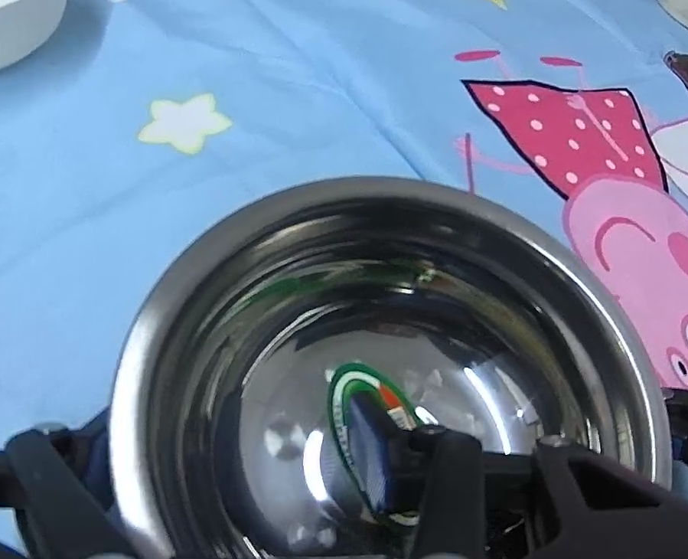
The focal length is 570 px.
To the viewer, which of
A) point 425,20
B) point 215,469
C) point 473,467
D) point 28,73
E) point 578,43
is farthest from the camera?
point 578,43

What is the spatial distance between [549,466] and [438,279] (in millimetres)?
78

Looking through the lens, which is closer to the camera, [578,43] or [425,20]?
[425,20]

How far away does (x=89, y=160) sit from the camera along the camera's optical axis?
7.96 inches

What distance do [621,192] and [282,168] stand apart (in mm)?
167

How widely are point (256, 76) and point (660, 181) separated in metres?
0.218

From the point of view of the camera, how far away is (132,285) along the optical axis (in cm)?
17.7

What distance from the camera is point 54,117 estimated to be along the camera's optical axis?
0.211 meters

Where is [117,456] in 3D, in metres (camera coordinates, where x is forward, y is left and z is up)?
(0.100, 0.043, -0.034)

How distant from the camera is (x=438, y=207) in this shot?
150mm

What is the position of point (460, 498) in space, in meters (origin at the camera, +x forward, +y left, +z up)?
(0.080, -0.018, -0.032)

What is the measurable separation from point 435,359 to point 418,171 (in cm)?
9.6

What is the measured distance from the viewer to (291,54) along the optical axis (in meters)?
0.262

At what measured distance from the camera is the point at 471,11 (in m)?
0.329

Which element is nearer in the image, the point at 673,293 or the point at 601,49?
the point at 673,293

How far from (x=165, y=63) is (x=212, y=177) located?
77 millimetres

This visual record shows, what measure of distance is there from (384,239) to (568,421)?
0.075 metres

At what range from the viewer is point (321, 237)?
14.7 centimetres

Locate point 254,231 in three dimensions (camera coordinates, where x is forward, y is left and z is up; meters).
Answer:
(0.135, 0.021, 0.011)

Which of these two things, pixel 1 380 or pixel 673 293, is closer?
pixel 1 380

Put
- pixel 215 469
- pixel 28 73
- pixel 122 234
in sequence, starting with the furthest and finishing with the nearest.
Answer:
pixel 28 73, pixel 122 234, pixel 215 469

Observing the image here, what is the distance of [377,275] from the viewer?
15.8 centimetres

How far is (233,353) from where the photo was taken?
14.0 cm
